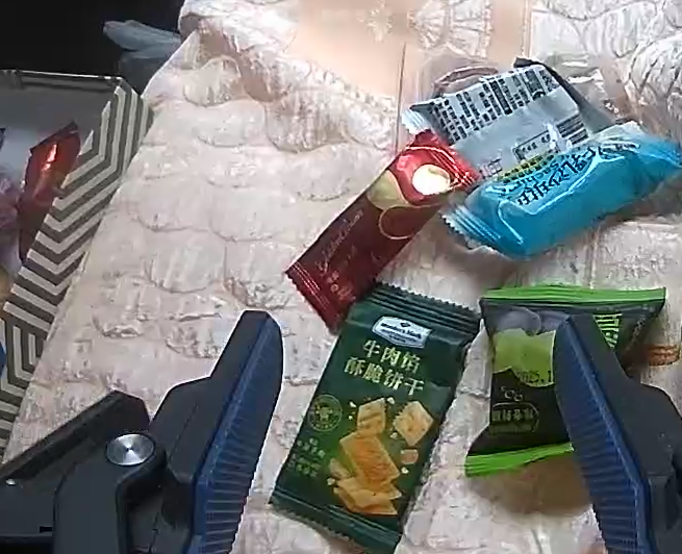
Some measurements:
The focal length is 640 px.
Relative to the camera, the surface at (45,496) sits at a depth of 8 centimetres.
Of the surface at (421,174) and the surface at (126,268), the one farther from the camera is the surface at (126,268).
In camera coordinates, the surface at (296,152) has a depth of 31 centimetres.
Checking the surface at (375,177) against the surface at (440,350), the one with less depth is the surface at (440,350).
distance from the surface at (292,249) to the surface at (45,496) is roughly 20 centimetres
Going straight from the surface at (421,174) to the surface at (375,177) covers 4 centimetres.
